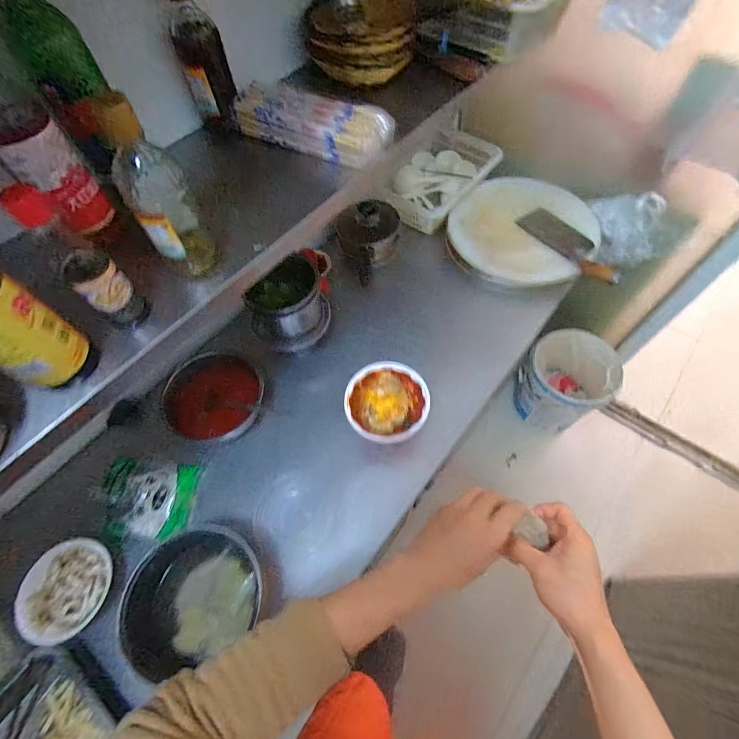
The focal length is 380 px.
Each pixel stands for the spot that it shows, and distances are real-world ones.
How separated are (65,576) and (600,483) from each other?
1.689 m

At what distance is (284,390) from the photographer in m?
0.825

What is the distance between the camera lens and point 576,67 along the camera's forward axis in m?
0.838

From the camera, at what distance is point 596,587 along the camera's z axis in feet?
1.267

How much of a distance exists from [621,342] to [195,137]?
136.4cm

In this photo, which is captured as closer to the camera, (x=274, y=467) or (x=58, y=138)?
(x=58, y=138)

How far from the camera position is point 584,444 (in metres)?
1.581

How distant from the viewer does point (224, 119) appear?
2.001 feet

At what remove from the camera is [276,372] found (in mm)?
818

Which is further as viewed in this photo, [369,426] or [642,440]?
[642,440]

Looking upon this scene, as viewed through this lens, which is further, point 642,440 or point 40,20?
point 642,440

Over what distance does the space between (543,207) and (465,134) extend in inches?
15.48

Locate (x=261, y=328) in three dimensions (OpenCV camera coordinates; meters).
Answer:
(-0.223, -0.085, 0.793)

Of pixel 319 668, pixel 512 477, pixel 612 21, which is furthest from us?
pixel 512 477

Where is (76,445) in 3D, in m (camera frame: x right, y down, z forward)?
(-0.582, 0.151, 0.763)

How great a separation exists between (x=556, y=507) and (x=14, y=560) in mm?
984

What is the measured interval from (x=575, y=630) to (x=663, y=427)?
1481 mm

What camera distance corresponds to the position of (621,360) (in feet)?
4.345

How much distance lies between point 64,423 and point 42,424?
1.8cm

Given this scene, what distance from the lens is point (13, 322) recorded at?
0.330 meters

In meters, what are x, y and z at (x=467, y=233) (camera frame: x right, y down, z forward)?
(0.252, -0.350, 0.991)

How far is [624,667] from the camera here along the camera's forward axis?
0.348m

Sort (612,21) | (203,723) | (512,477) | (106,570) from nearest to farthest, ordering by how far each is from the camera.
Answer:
(203,723) → (106,570) → (612,21) → (512,477)
